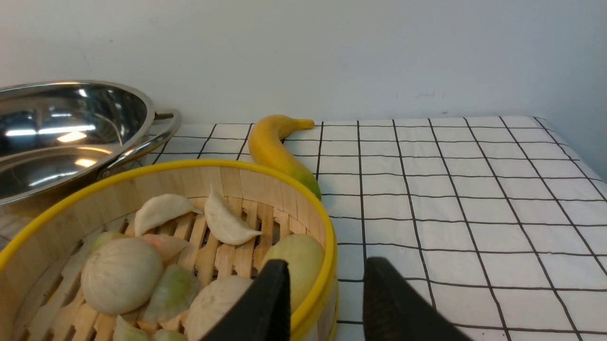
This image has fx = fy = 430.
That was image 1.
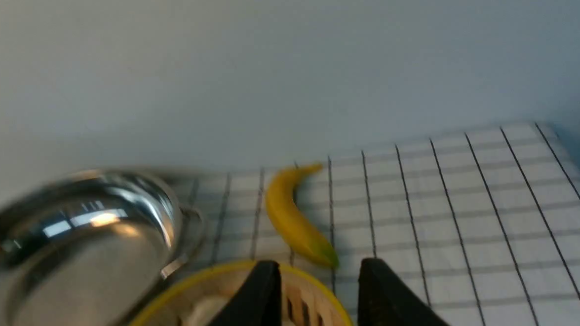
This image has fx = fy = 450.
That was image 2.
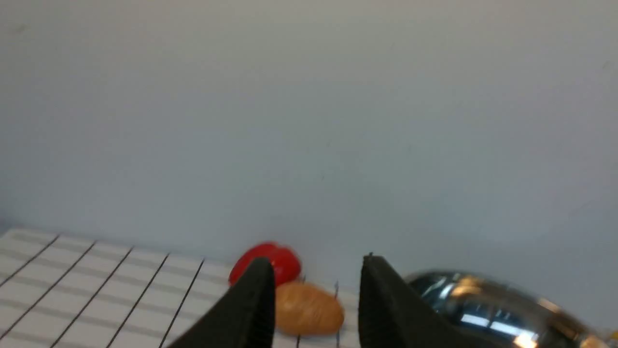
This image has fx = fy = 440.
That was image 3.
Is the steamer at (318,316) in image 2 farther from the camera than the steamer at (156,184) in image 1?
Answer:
Yes
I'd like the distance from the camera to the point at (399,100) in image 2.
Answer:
22.3 inches
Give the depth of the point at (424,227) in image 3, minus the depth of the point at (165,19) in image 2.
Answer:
4.6 inches
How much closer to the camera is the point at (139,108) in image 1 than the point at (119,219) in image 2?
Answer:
4.9 inches
